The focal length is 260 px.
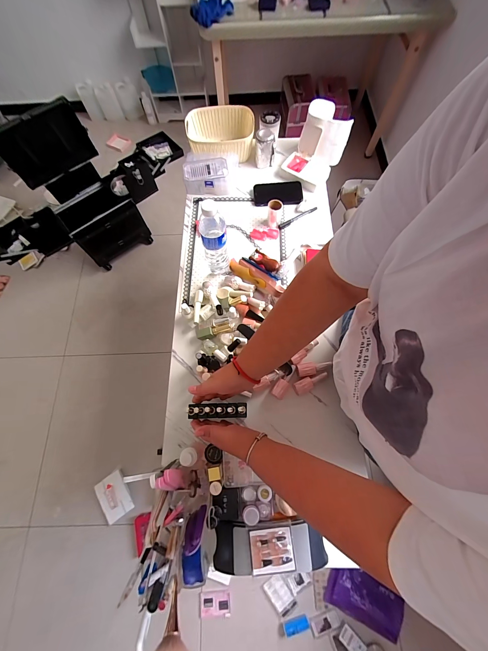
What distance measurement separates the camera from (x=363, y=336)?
38.8cm

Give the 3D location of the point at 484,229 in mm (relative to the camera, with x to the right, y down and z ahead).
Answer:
(177, -70, 189)

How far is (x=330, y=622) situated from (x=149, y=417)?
1114 mm

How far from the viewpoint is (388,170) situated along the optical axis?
0.275 m

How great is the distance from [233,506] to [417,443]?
1.352ft

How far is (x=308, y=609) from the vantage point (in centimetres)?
103.3

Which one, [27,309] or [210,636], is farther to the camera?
[27,309]

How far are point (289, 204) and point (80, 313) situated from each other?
133.3 centimetres

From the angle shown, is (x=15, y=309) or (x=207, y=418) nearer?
(x=207, y=418)

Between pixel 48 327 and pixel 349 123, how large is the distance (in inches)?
65.56

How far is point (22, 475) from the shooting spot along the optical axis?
1.204m

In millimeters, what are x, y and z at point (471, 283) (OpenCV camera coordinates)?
(165, -30, 186)

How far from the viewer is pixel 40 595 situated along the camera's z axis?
1047mm

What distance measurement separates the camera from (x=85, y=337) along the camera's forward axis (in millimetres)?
1440

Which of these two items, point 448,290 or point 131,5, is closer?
point 448,290

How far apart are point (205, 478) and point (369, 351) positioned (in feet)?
1.252

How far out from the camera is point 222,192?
2.637 ft

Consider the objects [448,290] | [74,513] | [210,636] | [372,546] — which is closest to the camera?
[448,290]

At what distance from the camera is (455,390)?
19.9 cm

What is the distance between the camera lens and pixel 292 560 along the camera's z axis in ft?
1.490

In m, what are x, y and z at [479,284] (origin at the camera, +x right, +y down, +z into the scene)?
(0.167, -0.029, 0.183)

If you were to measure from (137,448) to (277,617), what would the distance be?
0.894 metres

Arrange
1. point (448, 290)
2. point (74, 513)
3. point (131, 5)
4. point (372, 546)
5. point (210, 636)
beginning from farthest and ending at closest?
point (131, 5) → point (74, 513) → point (210, 636) → point (372, 546) → point (448, 290)
